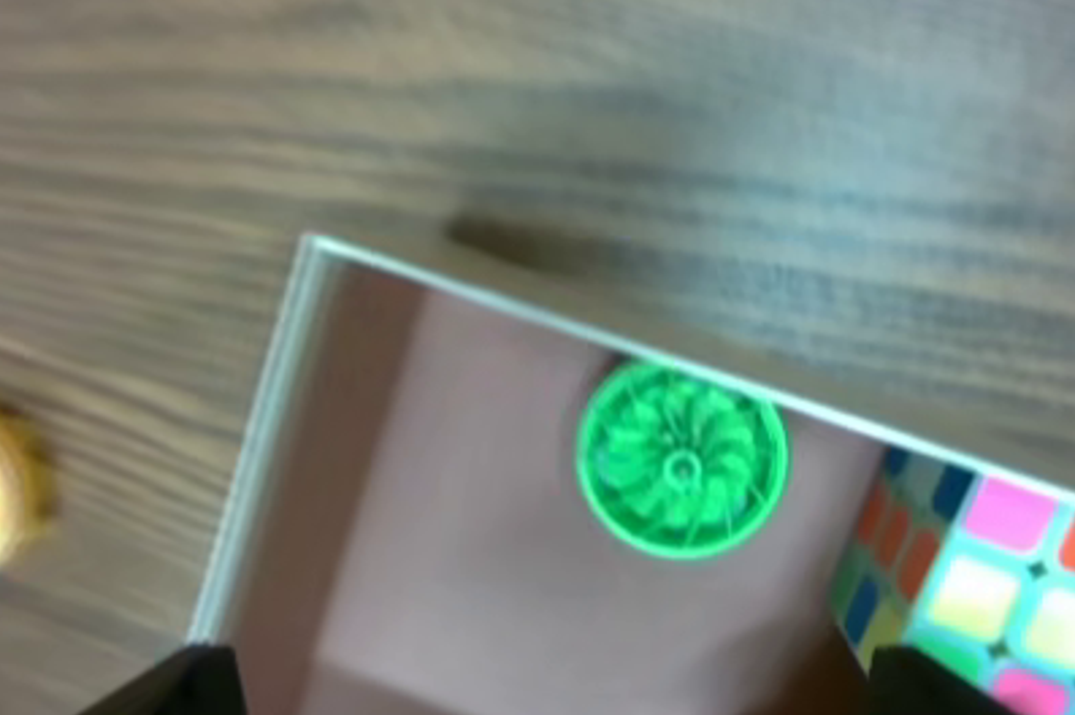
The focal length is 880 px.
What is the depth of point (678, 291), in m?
0.232
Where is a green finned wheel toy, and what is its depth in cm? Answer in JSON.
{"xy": [681, 448], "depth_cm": 21.4}
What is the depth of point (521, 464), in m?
0.242
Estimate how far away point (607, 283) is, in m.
0.234
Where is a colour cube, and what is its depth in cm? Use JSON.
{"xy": [1070, 608], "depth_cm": 17.3}
